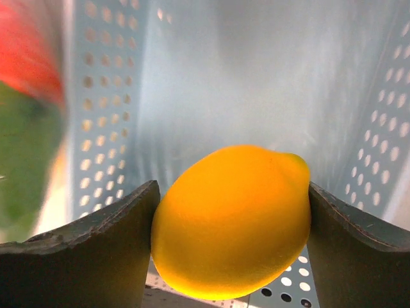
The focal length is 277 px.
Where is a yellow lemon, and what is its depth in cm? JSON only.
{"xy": [233, 219], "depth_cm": 11.0}
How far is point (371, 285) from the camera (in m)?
0.075
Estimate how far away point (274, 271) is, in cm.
11.4
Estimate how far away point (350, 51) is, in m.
0.209
